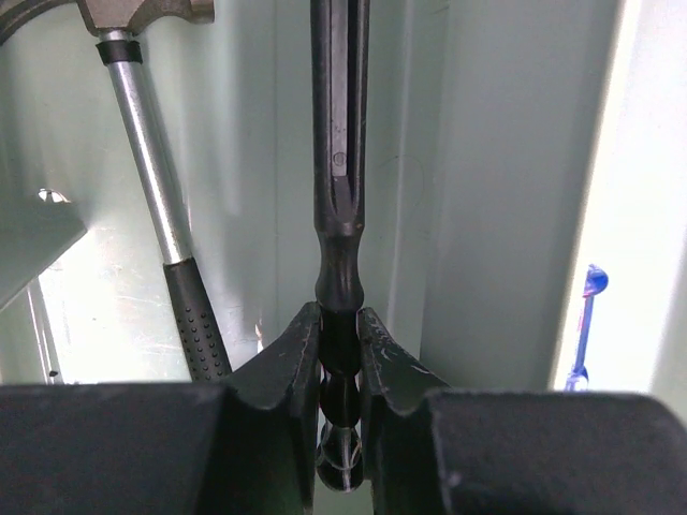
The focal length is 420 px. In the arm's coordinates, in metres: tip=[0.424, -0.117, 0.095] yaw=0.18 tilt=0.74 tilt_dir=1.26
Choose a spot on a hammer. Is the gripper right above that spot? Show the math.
Hammer: at (113, 20)
Where the gripper would land: (279, 264)
Offset right in the picture ≈ -0.068 m
Offset up in the picture ≈ 0.103 m
Picture right, in the arm's axes = (cos(yaw), sin(yaw)) = (cos(0.18), sin(0.18)) = (0.984, 0.179)
Picture up, in the arm's axes = (-sin(yaw), cos(yaw)) = (-0.179, 0.984)
Move = offset right × picture right + offset up × picture up = -0.068 × (0.984, 0.179) + 0.103 × (-0.179, 0.984) = (-0.085, 0.089) m
Goal = tip + move = (0.424, -0.117) + (-0.085, 0.089) = (0.339, -0.028) m
Length of the move = √((-0.085)² + 0.089²) = 0.123 m
Lined up (within 0.02 m)? 0.123 ≥ 0.02, so no
